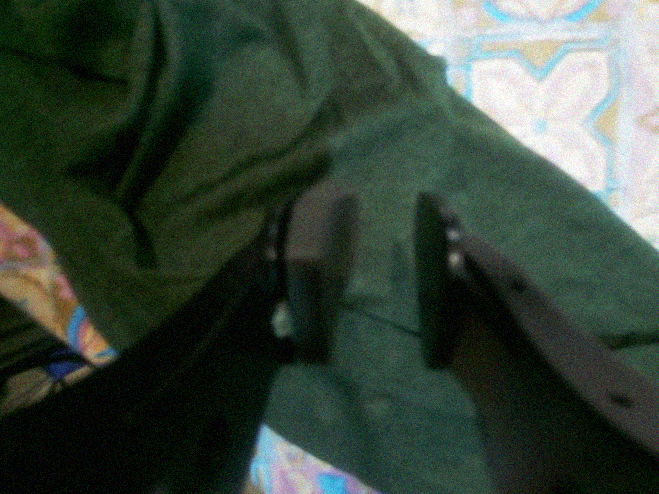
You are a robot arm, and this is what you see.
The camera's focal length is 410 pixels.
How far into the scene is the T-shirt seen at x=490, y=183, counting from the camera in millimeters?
184 mm
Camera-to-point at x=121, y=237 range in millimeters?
180 mm
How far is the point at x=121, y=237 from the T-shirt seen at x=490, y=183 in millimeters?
161 mm
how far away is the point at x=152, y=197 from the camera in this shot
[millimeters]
184 mm
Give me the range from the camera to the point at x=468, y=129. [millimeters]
180 mm
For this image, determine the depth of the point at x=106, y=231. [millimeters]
180 mm
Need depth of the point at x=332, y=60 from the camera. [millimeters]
180 mm
